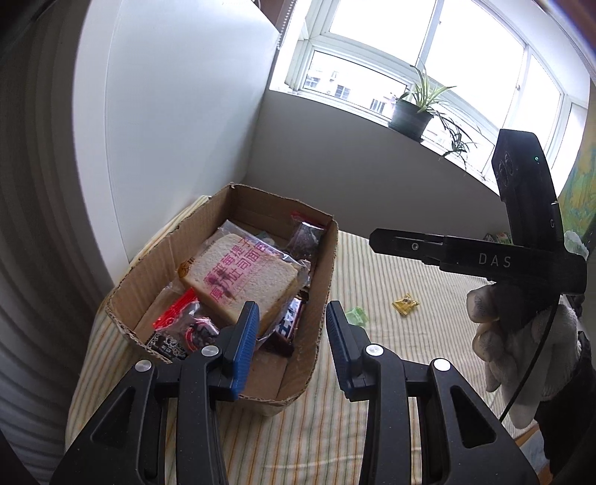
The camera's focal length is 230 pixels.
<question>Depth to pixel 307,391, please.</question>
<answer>186 mm from the camera.</answer>
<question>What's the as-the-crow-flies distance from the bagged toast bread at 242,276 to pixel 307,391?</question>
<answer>My estimate is 126 mm.</answer>
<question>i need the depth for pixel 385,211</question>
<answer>About 806 mm from the camera.</answer>
